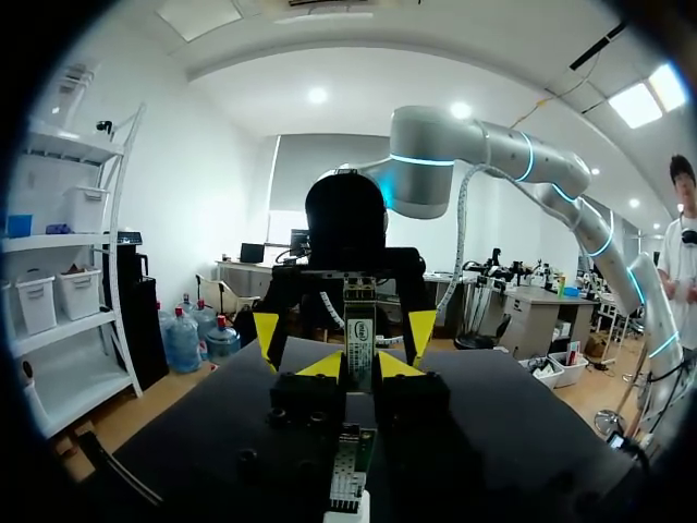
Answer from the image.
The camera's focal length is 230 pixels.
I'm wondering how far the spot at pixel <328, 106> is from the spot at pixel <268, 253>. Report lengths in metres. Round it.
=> 2.1 m
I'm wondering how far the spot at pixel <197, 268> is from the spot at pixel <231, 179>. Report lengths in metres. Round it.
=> 1.2 m
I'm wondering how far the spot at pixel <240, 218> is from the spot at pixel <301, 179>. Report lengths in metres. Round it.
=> 1.0 m
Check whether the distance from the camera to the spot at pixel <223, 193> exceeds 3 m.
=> no
